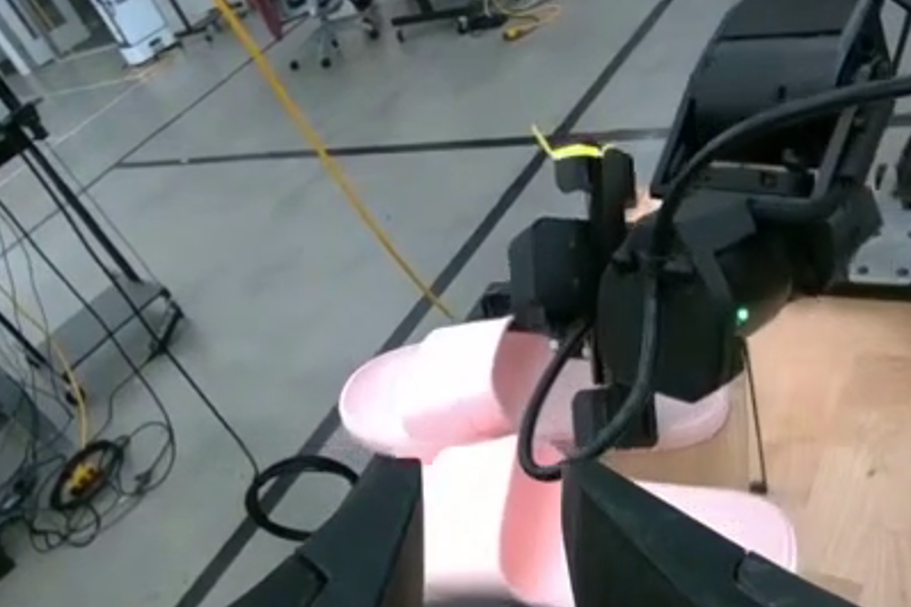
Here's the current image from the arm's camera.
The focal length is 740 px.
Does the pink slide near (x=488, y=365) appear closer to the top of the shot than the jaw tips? Yes.
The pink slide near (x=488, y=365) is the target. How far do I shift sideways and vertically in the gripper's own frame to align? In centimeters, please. It's 3.5cm to the right and 12.3cm down.
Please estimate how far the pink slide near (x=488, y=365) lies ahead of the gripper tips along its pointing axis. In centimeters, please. Close to 37.2cm.
